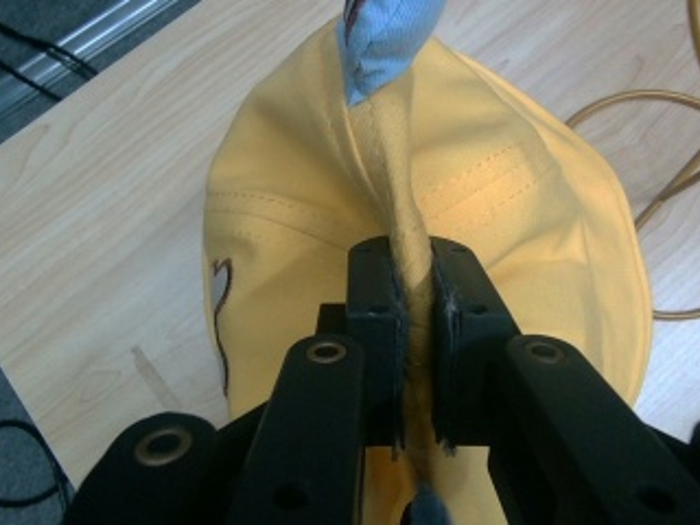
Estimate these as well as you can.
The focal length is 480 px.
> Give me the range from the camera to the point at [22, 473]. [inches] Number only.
36.3
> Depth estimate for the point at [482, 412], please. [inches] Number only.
3.2
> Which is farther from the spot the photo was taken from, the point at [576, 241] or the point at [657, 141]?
point at [657, 141]
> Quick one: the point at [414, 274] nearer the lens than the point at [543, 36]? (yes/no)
Yes.
